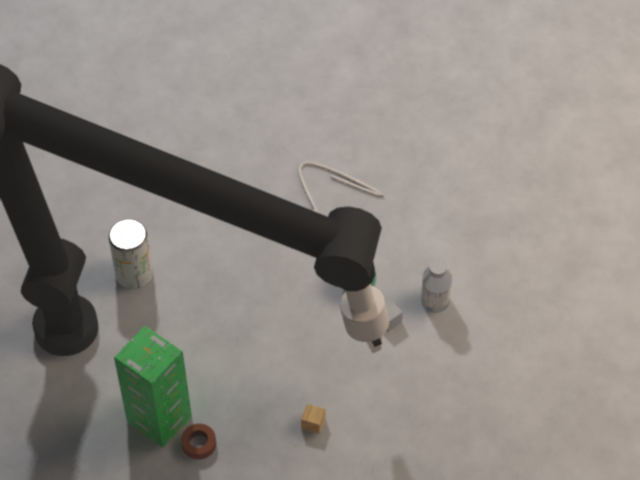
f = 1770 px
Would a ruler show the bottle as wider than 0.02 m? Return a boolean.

true

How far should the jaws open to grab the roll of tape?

0.06 m

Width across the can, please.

0.06 m

